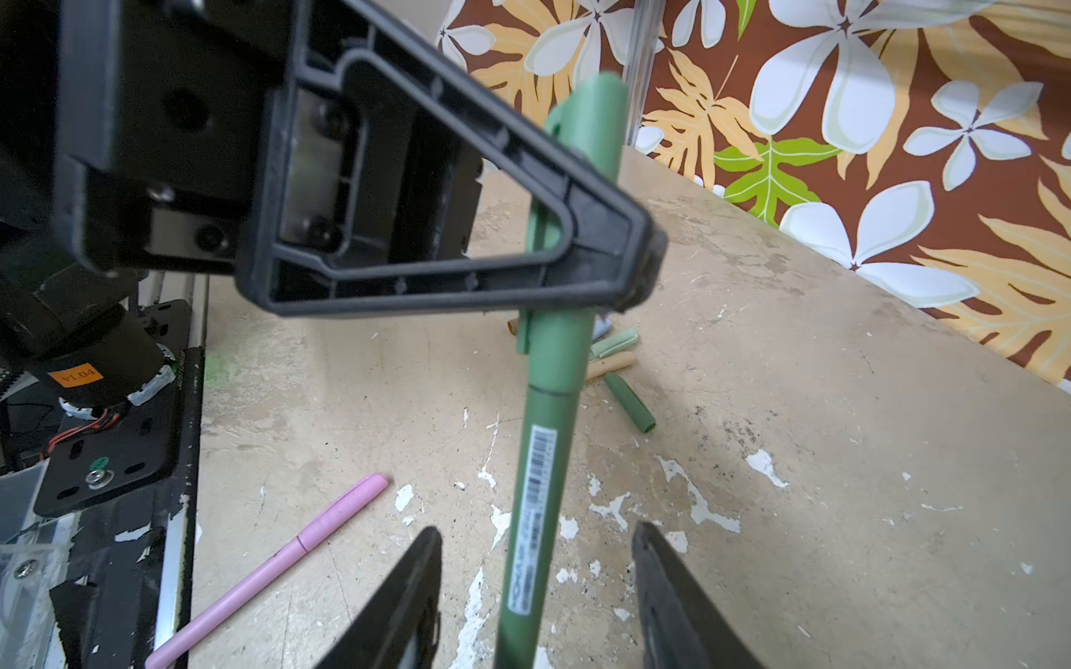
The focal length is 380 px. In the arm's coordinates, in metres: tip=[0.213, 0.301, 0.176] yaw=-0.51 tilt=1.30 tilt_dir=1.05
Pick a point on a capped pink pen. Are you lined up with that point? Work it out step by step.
Capped pink pen: at (272, 567)
Going straight down, the gripper lands at: (530, 547)
Error right in the image ~ -0.149 m
Error up in the image ~ 0.044 m (as if seen from straight overhead; perspective puts the point's pixel below the landing spot)
Image right, in the arm's axes = (cos(yaw), sin(yaw)) = (cos(-0.51), sin(-0.51)) = (0.873, -0.488)
Image up, in the arm's axes = (-sin(yaw), cos(yaw)) = (0.488, 0.873)
Move = error right * image right + error up * image up = -0.149 * (0.873, -0.488) + 0.044 * (0.488, 0.873) = (-0.109, 0.111) m
Goal = tip + move = (0.213, 0.301) + (-0.109, 0.111) = (0.104, 0.412) m
Distance to move = sqrt((-0.109)**2 + 0.111**2) = 0.156 m
Lined up (within 0.02 m)? 0.156 >= 0.02, so no
